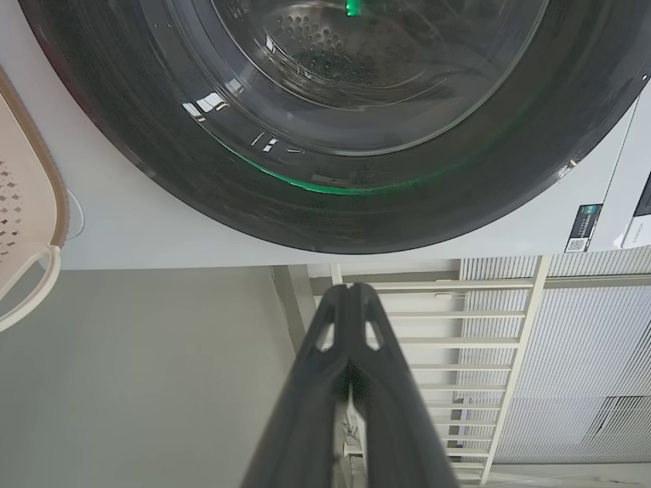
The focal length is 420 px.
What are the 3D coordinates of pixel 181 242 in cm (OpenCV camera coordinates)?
(-17.5, 0.0, 52.5)

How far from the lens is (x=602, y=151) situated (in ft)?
1.280

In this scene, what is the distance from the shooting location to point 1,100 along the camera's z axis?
41.4 centimetres

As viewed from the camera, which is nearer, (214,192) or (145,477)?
(214,192)

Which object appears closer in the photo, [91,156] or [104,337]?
[91,156]

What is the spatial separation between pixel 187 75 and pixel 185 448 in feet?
2.955

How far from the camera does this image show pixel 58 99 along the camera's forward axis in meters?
0.421

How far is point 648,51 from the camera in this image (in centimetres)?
28.2

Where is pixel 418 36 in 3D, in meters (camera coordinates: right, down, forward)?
(0.083, -0.181, 0.361)

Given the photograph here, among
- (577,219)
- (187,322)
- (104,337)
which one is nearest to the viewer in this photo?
(577,219)

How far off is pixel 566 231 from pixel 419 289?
1.400m

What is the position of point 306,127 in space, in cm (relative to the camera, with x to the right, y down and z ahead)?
(-1.6, -11.6, 42.2)

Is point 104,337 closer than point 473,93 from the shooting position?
No

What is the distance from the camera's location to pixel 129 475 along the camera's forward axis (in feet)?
2.552

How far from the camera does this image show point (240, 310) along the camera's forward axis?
1.353m

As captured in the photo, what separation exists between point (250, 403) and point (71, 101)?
1192 millimetres

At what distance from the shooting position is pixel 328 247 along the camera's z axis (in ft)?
1.414

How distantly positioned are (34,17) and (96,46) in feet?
0.164

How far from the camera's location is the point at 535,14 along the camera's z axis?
1.040ft

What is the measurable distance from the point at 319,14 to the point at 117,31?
16.7 centimetres

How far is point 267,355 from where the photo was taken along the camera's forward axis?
159.9cm

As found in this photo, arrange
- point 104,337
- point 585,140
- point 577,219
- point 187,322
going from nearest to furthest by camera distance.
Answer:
1. point 585,140
2. point 577,219
3. point 104,337
4. point 187,322

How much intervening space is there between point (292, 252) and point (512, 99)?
0.296 m
